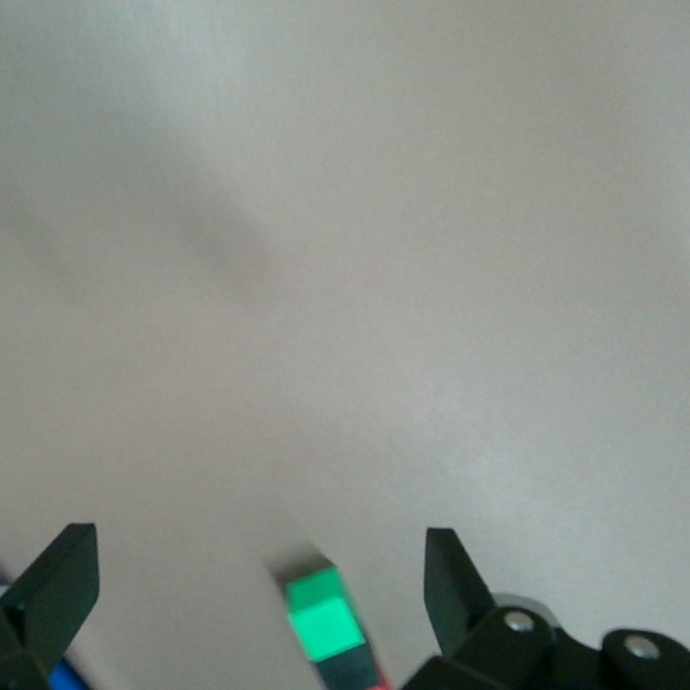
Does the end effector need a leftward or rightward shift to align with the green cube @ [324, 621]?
Right
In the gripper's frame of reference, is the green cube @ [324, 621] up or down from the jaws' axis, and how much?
11.7cm down
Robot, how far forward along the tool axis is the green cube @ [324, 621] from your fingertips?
~16.3cm
